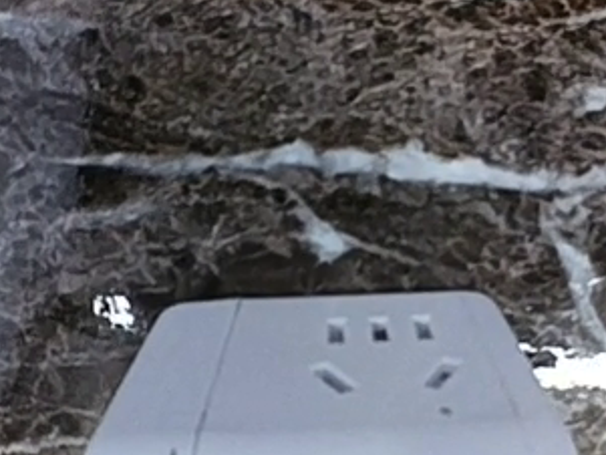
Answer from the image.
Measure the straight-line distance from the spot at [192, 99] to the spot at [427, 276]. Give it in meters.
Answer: 0.050 meters
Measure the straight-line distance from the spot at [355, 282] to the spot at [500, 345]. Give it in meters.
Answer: 0.034 meters
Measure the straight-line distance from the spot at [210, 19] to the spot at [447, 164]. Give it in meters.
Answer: 0.046 meters
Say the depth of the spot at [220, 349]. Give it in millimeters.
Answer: 95 millimeters
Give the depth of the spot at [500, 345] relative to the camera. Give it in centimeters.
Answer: 9.1 centimeters
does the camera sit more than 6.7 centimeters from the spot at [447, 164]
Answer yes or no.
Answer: Yes
